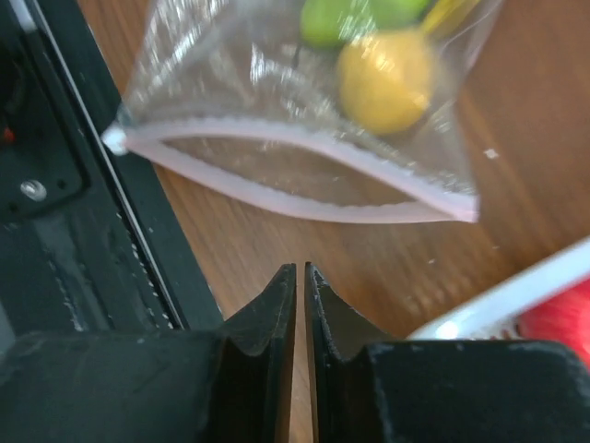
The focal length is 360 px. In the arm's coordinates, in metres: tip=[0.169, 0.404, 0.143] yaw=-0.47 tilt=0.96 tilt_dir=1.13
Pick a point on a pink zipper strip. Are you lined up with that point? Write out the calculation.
Pink zipper strip: pixel (304, 198)
Going straight down, the gripper lands at: (305, 264)
Offset right in the image ≈ -0.001 m
Offset up in the image ≈ 0.048 m
Image right, in the arm's axes = (cos(yaw), sin(yaw)) = (cos(-0.47), sin(-0.47)) = (0.892, -0.453)
Image up, in the arm's axes = (-sin(yaw), cos(yaw)) = (0.453, 0.892)
Move = offset right × image right + offset up × image up = -0.001 × (0.892, -0.453) + 0.048 × (0.453, 0.892) = (0.021, 0.043) m
Target = tip + move = (0.169, 0.404) + (0.021, 0.043) = (0.190, 0.447) m
Length of the move = √(0.021² + 0.043²) = 0.048 m
Lined up (within 0.02 m)? 0.048 ≥ 0.02, so no
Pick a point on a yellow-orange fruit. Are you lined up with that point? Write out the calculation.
Yellow-orange fruit: pixel (385, 81)
Going straight down, the gripper lands at: (305, 264)
Offset right in the image ≈ 0.052 m
Offset up in the image ≈ 0.117 m
Image right, in the arm's axes = (cos(yaw), sin(yaw)) = (cos(-0.47), sin(-0.47)) = (0.892, -0.453)
Image up, in the arm's axes = (-sin(yaw), cos(yaw)) = (0.453, 0.892)
Move = offset right × image right + offset up × image up = 0.052 × (0.892, -0.453) + 0.117 × (0.453, 0.892) = (0.099, 0.081) m
Target = tip + move = (0.169, 0.404) + (0.099, 0.081) = (0.268, 0.485) m
Length of the move = √(0.099² + 0.081²) = 0.128 m
Lined up (within 0.02 m)? 0.128 ≥ 0.02, so no
